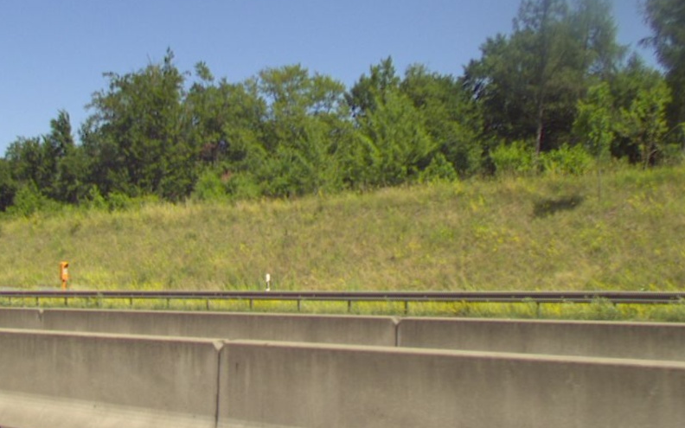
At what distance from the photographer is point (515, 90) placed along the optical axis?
70584 millimetres

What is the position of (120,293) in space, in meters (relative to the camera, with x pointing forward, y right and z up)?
(38.61, -10.19, -3.51)

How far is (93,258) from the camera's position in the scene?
147ft

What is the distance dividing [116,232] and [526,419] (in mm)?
44135

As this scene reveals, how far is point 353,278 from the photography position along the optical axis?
3432 cm

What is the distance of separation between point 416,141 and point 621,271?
14.8 meters

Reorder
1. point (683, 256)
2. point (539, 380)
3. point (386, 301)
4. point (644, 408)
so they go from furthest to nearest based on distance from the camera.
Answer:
point (683, 256) > point (386, 301) > point (539, 380) > point (644, 408)

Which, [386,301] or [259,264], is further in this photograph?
[259,264]

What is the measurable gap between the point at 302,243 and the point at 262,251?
2036mm

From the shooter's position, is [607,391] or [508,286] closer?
[607,391]

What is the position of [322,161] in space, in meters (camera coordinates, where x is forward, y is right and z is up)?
(44.71, -1.12, 2.57)

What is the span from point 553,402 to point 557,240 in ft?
89.9

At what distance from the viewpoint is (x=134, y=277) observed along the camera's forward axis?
4096 centimetres

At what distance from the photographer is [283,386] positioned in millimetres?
6568

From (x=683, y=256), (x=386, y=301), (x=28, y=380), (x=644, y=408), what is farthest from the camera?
(x=683, y=256)

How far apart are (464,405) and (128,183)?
71517 millimetres

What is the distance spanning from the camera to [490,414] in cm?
574

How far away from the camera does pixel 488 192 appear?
3705cm

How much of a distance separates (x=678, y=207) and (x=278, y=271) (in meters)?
14.8

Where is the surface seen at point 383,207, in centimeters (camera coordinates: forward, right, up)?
(3904, 166, 26)

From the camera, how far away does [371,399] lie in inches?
242

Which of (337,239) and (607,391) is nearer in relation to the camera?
(607,391)

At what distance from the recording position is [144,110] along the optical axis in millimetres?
76241
